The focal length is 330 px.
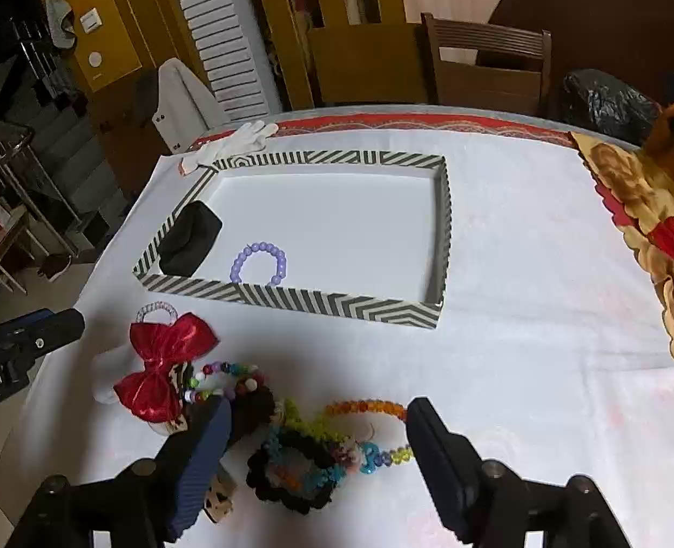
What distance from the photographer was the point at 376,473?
0.665ft

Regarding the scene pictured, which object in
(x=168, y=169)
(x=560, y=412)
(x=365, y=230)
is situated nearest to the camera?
(x=560, y=412)

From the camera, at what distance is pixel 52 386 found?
0.283m

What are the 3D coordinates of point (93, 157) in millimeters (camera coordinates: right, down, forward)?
(-1977, -1053, 2086)

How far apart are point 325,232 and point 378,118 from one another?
1.056 ft

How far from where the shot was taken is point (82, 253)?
1.843m

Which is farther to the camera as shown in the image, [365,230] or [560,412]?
[365,230]

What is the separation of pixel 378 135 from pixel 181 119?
0.769m

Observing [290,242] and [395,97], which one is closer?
[290,242]

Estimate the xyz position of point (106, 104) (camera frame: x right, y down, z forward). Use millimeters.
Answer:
(-801, -650, 862)

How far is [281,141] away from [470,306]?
430 mm

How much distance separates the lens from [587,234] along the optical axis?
324mm

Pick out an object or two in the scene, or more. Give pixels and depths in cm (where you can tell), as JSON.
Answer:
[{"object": "multicoloured bead string", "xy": [222, 379]}, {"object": "dark crocheted scrunchie", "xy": [292, 474], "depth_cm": 20.3}, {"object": "orange-and-rainbow bead bracelet", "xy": [373, 428]}]

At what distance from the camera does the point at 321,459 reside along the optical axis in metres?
0.205

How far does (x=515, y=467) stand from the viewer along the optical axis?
18.7 cm

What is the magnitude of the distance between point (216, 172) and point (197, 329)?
0.290 meters

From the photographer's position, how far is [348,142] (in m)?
0.505

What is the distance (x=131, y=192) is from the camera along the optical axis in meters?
1.082
